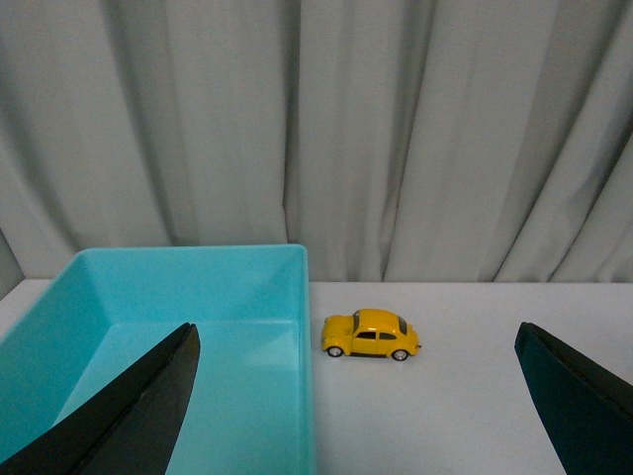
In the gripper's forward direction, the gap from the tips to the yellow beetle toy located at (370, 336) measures 23.1cm.
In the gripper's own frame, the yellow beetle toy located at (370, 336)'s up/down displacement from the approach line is 22.2cm down.
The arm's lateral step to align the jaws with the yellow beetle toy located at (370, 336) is 4.8cm to the right.
